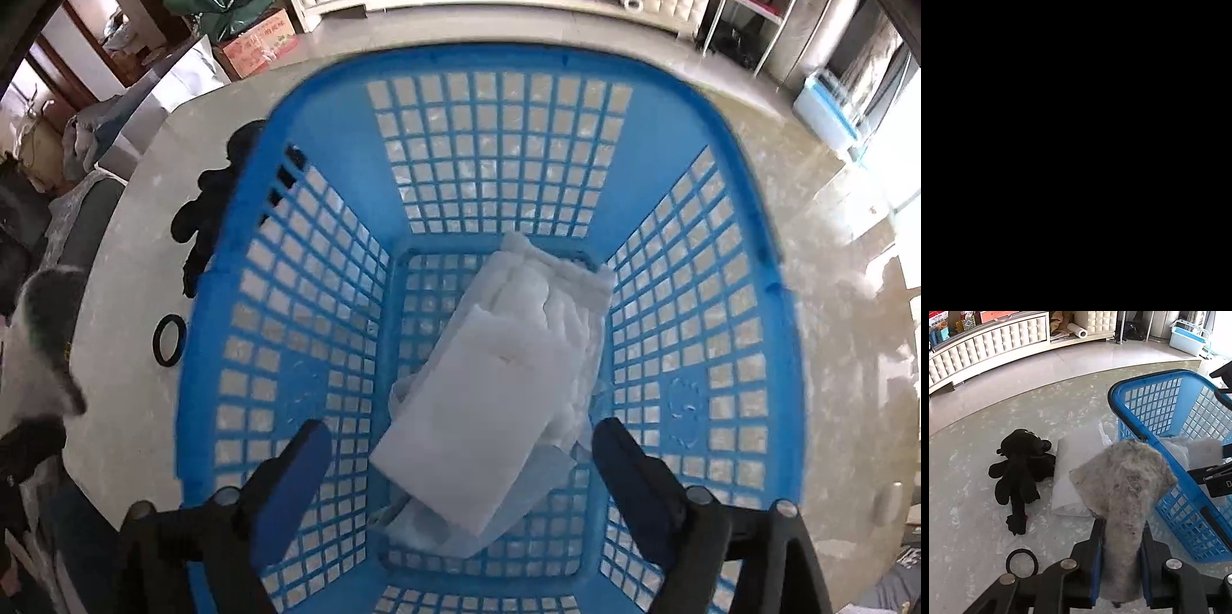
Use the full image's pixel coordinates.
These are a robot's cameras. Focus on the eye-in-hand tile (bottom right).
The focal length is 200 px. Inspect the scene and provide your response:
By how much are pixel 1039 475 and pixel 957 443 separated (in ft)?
0.76

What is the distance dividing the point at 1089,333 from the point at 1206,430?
1.53 metres

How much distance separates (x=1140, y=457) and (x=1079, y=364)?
1.40 m

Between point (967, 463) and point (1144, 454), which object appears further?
point (967, 463)

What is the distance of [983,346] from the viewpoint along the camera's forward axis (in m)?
1.14

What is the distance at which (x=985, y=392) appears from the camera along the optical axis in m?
1.18

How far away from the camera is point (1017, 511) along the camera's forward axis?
0.858ft

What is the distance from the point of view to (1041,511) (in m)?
0.28

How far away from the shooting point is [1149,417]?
29.1 cm

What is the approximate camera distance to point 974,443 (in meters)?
0.37

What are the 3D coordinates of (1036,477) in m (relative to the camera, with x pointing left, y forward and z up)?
(0.065, 0.292, -0.022)

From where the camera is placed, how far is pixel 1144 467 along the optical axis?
0.10 meters

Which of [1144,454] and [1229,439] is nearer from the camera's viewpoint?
[1144,454]

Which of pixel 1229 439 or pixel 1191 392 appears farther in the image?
pixel 1191 392

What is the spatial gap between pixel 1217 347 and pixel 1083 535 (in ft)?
7.26

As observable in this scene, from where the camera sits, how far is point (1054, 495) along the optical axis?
0.911 ft

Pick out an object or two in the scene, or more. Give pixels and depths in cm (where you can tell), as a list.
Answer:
- black plush (1021, 476): 26.9 cm
- bench (951, 515): 28.5 cm
- black ring (1021, 563)
- blue basket (1231, 538): 11.6 cm

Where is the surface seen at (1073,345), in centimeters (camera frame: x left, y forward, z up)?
(10.1, 149.0, 96.8)
